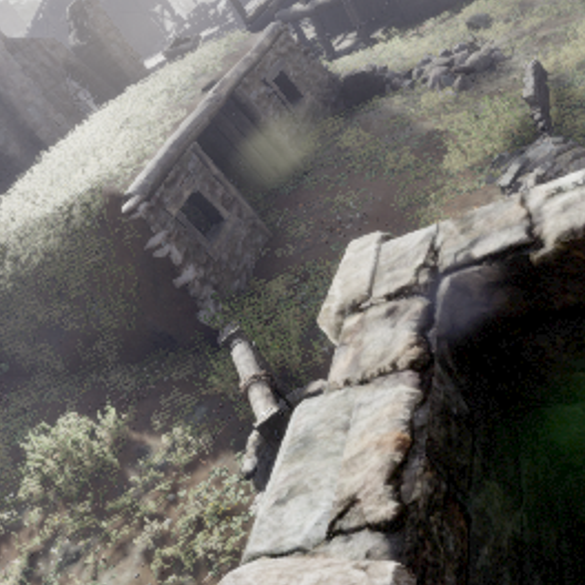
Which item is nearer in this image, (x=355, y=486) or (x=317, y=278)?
(x=355, y=486)

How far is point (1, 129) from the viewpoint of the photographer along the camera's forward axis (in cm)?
2060

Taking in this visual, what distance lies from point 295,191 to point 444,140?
11.4 ft

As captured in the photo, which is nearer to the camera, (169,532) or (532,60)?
(169,532)

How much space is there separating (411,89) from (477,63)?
180 cm

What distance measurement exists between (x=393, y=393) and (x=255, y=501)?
746 cm

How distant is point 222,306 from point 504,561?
32.6ft

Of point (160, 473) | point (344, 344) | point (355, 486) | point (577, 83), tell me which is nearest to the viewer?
point (355, 486)

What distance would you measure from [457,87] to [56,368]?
11.0m

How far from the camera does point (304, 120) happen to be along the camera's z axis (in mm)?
17294

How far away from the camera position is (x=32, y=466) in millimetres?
11982

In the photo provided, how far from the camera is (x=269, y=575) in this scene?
1.87 m

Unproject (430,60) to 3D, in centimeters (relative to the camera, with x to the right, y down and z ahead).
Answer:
(379, -634, 1842)

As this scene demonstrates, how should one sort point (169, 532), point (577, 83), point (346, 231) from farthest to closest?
point (577, 83) → point (346, 231) → point (169, 532)

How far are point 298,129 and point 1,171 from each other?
11086 mm

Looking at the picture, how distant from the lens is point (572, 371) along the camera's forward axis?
2786 millimetres

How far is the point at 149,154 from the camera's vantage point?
13.3 meters

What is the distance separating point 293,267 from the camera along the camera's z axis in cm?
1353

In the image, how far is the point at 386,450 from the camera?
6.98 feet

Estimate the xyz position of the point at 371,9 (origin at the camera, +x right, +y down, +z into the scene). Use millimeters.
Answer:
(3327, -11868, 28284)

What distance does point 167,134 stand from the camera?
13876 mm

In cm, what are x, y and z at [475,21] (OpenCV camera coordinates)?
(559, -830, 2036)

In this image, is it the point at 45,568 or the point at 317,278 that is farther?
the point at 317,278
